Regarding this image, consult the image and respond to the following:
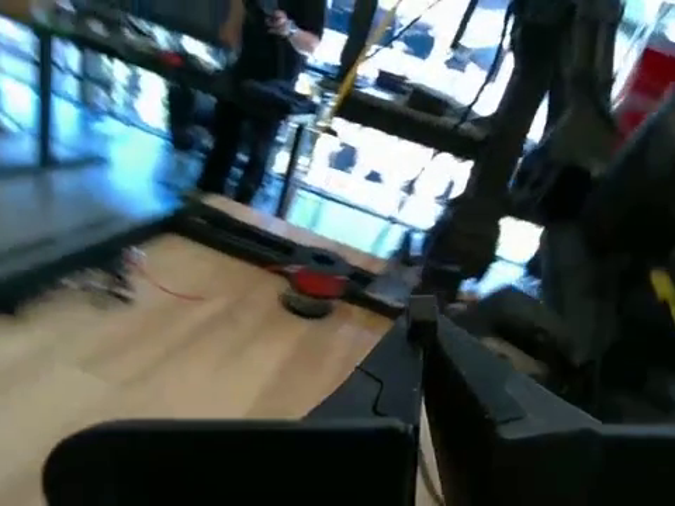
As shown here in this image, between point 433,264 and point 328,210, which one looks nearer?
point 433,264

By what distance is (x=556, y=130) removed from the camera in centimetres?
33.2

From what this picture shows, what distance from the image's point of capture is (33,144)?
322.1 centimetres

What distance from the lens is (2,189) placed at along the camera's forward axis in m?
2.598

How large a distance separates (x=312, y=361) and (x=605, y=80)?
1.218ft

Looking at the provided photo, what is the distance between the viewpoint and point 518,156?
485mm

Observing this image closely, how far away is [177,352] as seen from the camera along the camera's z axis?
43.4cm

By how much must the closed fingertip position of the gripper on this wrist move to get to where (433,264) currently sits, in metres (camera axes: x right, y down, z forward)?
(0.097, -0.006, 0.437)

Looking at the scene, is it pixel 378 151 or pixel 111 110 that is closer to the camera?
pixel 378 151

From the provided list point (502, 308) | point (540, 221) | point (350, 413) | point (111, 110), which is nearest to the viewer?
point (350, 413)

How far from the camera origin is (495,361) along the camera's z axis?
0.246 feet

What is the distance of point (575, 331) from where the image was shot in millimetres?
215

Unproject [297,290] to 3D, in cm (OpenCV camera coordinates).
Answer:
(-4.6, 4.4, 54.6)

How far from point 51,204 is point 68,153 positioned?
76.7 centimetres

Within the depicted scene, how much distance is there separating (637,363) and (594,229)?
0.248 feet

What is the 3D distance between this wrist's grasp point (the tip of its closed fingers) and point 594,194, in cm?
19.5

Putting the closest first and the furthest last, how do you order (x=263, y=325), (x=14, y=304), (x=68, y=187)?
(x=14, y=304) → (x=263, y=325) → (x=68, y=187)

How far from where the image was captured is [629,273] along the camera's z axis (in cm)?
22.7

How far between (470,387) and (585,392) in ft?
0.519

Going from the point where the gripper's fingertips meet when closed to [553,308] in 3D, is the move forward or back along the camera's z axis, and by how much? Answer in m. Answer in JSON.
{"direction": "forward", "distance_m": 0.128}

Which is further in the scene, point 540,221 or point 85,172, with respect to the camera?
point 85,172

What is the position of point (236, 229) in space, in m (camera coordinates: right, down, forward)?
(-0.144, -0.034, 0.677)

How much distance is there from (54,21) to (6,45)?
1.548 m

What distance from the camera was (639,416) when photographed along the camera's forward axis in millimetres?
191

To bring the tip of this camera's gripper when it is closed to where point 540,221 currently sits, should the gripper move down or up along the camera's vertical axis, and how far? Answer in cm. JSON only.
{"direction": "up", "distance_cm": 4.1}

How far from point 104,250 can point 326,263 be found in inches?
9.60

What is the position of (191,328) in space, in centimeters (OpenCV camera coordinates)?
(-14.5, 7.6, 47.2)
